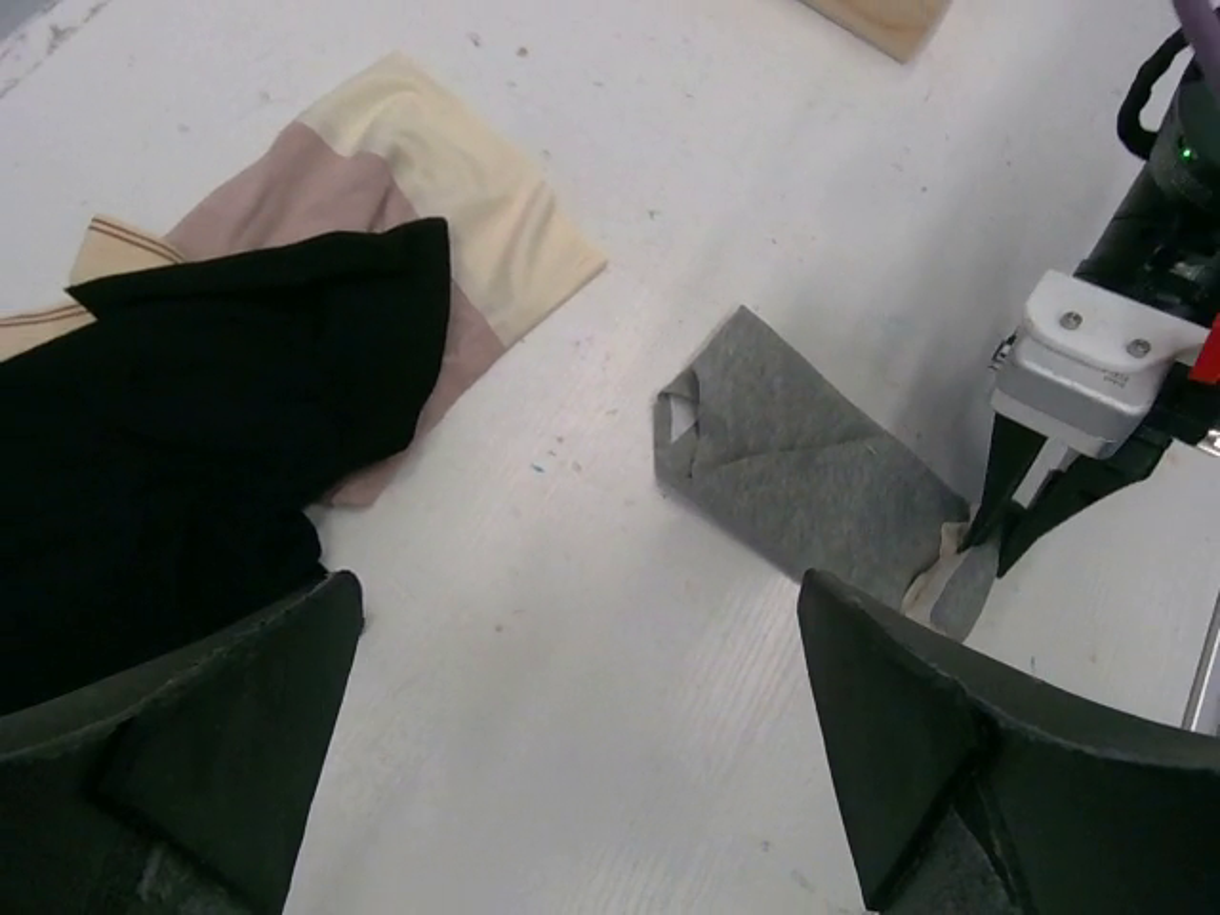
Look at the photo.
**Question:** If the left and right halves of the photo were swapped, would the part of the black cloth near (x=176, y=429) end up in the left half?
**Answer:** No

**Question:** If the image is split into two equal columns numbered 0 and 1 from the left, which holds the black cloth near (x=176, y=429), column 0 or column 1?
**Answer:** Column 0

